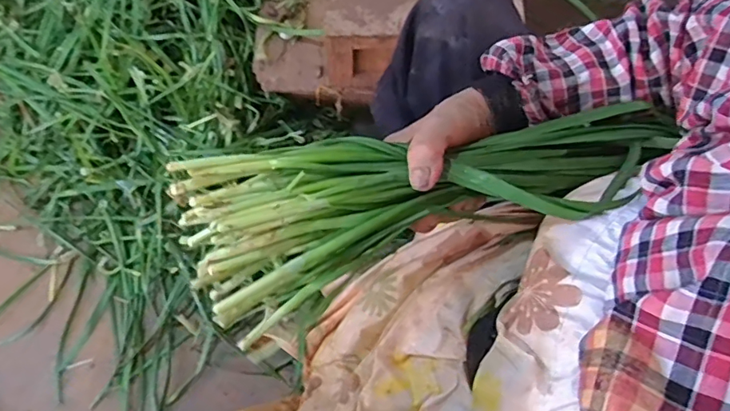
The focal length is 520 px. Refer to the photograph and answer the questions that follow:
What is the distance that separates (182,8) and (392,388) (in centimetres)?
66.4

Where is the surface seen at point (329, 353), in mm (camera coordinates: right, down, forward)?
(-38, 160, 558)

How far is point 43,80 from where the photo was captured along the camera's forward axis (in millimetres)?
815

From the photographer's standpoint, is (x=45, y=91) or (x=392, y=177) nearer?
(x=392, y=177)

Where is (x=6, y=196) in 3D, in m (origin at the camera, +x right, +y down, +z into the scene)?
(-0.599, -0.015, 0.864)

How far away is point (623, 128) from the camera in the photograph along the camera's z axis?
0.388 m

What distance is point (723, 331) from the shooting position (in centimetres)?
20.5

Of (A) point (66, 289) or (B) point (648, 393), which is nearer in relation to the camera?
(B) point (648, 393)

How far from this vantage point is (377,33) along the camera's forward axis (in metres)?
0.665

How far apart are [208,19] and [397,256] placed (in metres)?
0.509

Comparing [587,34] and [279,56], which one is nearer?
[587,34]

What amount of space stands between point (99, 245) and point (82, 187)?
103 millimetres

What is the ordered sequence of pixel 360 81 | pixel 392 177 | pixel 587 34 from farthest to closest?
pixel 360 81, pixel 587 34, pixel 392 177

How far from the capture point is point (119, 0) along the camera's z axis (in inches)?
31.04

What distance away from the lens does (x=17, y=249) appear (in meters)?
0.852

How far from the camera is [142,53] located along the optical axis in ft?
2.632

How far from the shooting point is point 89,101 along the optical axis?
2.623 ft

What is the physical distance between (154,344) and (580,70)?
2.385ft

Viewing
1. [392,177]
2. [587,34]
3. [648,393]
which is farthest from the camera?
[587,34]

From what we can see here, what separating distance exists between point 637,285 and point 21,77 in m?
0.921

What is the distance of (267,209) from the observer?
1.044 ft

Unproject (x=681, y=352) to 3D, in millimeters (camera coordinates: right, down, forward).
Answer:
(133, 62, 217)

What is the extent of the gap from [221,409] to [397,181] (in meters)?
0.622
